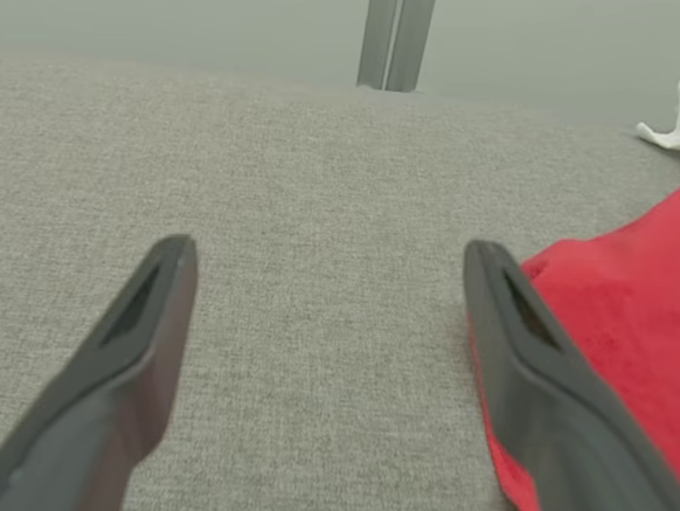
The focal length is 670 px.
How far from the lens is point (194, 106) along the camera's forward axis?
0.406m

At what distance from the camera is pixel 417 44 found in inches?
30.90

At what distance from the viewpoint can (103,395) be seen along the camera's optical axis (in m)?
0.075

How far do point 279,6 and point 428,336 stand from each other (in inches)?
23.18

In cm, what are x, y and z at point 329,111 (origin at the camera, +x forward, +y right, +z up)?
(42.6, -0.7, 9.3)

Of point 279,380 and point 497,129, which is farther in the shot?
point 497,129

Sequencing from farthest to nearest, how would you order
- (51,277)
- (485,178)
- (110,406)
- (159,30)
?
(159,30) → (485,178) → (51,277) → (110,406)

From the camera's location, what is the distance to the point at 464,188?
14.08 inches

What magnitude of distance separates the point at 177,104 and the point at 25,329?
20.3cm

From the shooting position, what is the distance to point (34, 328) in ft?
0.789

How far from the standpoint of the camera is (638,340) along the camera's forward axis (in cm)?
24.2

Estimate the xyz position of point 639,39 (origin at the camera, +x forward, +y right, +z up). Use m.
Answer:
(0.798, 0.358, 0.260)

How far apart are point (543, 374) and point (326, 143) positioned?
31.4 cm

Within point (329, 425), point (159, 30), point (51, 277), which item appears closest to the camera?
point (329, 425)

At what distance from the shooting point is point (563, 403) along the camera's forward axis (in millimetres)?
77

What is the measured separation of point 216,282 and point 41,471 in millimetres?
206

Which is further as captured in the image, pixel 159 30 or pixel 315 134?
pixel 159 30

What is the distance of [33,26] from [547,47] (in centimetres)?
60.9

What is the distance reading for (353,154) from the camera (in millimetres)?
374

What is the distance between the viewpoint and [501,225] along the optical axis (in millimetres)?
332

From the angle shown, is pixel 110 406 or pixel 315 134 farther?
pixel 315 134

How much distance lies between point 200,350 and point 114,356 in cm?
16.7

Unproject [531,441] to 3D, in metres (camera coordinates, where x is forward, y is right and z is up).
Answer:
(0.082, 0.023, -0.022)
